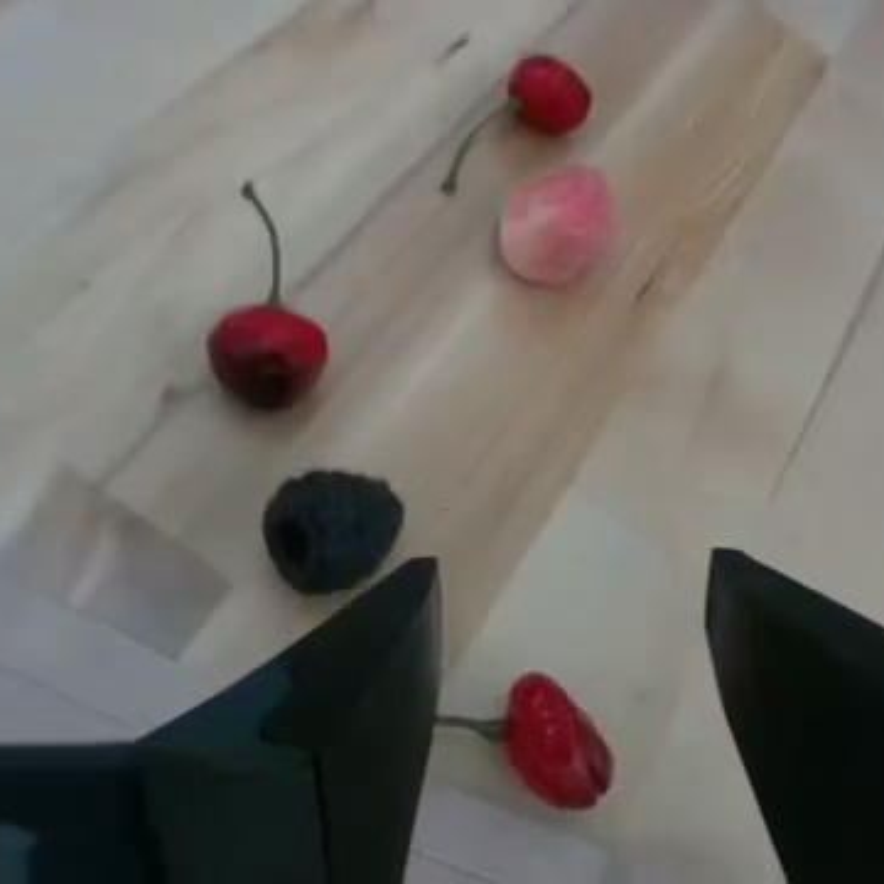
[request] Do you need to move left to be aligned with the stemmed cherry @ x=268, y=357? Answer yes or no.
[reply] yes
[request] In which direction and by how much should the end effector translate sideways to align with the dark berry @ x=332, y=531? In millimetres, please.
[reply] 40 millimetres to the left
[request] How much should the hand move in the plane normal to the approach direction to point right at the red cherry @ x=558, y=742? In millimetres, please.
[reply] 1 millimetre to the right, 44 millimetres down
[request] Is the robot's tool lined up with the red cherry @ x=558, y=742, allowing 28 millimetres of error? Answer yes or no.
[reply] no
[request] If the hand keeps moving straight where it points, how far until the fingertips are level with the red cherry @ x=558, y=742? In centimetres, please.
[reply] approx. 2.1 centimetres
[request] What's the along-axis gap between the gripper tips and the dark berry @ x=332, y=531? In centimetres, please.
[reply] approx. 3.3 centimetres
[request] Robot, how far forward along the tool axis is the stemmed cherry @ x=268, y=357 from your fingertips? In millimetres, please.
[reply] approx. 56 millimetres
